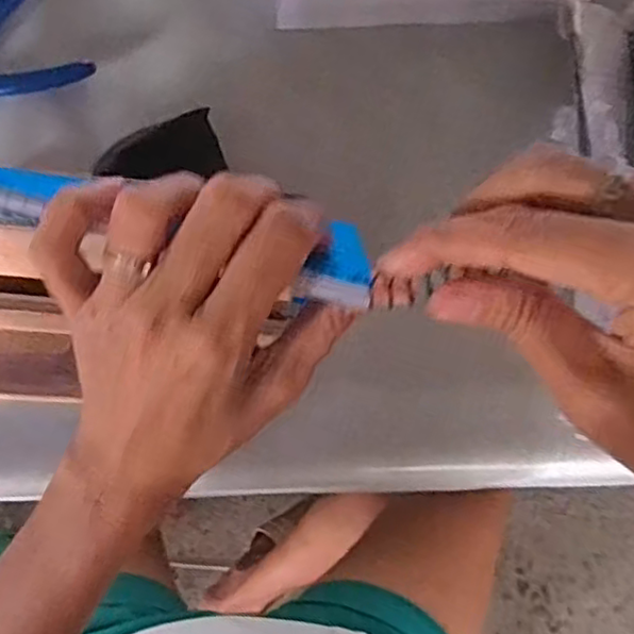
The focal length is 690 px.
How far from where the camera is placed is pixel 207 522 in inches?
44.42

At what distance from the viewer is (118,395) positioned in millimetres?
242

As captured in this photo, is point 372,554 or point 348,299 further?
point 372,554

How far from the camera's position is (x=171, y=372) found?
22.7cm

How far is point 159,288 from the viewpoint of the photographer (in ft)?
0.709

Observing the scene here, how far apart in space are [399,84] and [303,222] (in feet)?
0.972

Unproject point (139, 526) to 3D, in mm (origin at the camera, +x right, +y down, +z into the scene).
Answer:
(-71, 83, 269)

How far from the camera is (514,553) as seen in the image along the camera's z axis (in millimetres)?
1204

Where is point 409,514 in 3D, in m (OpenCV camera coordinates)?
(0.081, 0.183, 0.662)

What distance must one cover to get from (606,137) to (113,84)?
299 millimetres

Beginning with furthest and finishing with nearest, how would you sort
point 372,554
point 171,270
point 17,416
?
1. point 372,554
2. point 17,416
3. point 171,270

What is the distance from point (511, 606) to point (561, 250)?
1.113m

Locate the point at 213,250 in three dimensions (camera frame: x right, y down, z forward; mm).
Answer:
(-33, -21, 215)

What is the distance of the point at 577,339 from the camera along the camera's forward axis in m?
0.218

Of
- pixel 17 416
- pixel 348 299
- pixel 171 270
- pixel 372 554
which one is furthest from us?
pixel 372 554

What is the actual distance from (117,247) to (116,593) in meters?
0.431

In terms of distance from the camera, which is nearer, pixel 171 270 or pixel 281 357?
pixel 171 270

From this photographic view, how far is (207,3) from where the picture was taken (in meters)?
0.453

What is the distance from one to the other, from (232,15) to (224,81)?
0.046 meters

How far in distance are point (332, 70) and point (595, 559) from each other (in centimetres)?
101.9

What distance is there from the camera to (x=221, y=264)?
218 mm

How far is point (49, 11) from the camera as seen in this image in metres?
0.445

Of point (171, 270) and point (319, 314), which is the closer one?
point (171, 270)
